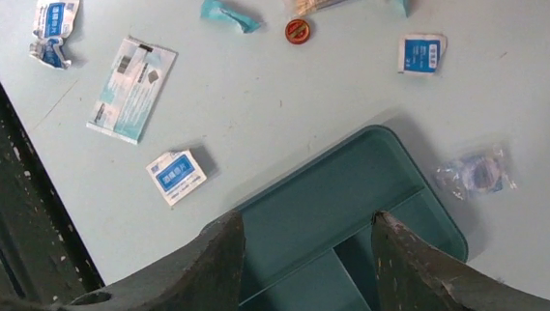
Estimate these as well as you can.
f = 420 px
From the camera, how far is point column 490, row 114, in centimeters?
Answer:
40.4 cm
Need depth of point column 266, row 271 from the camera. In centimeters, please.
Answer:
40.1 cm
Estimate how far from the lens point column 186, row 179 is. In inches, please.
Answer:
16.6 in
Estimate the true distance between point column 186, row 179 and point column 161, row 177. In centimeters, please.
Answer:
2.7 cm
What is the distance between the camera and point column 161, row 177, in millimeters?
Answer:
428 mm
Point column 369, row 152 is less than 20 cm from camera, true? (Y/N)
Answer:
N
